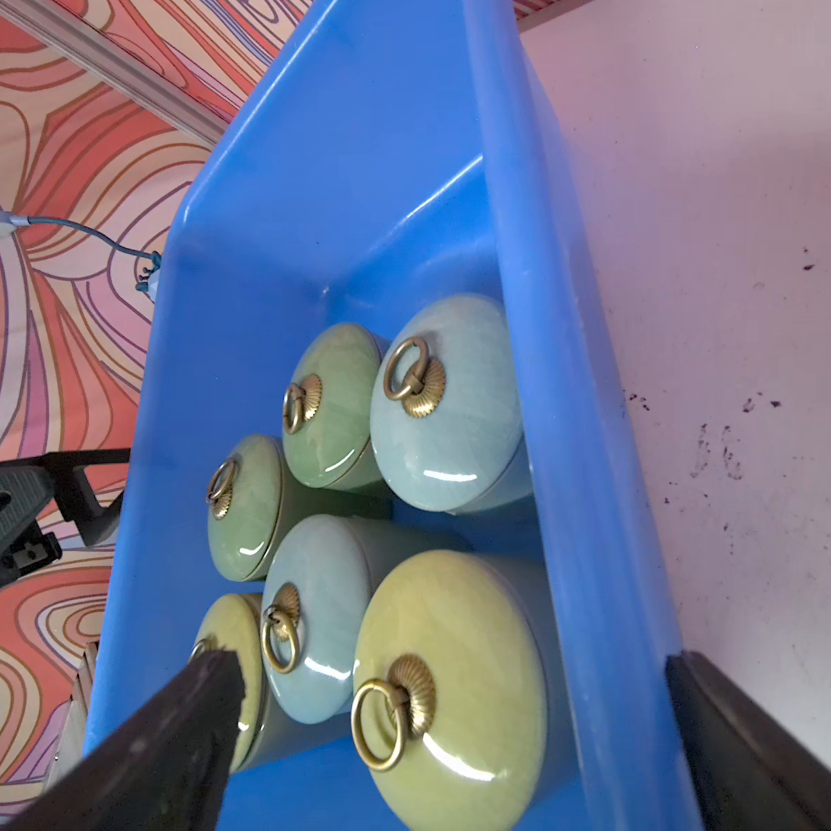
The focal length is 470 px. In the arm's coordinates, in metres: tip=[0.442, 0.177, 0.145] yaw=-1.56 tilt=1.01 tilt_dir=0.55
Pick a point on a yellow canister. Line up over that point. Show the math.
Yellow canister: pixel (450, 692)
Where the gripper would land: (667, 641)
Gap right in the picture: about -0.033 m
Gap up in the picture: about -0.010 m
Picture right, in the arm's axes = (cos(yaw), sin(yaw)) = (cos(-1.56), sin(-1.56)) = (0.011, -1.000)
Picture up, in the arm's axes = (-sin(yaw), cos(yaw)) = (1.000, 0.011)
Move = gap right * picture right + gap up * picture up = -0.033 * (0.011, -1.000) + (-0.010) * (1.000, 0.011) = (-0.010, 0.033) m
Goal = tip + move = (0.442, 0.177) + (-0.010, 0.033) = (0.432, 0.210) m
Distance to move = sqrt((-0.010)^2 + 0.033^2) = 0.034 m
Lined up before the move (within 0.02 m)? 0.034 >= 0.02, so no
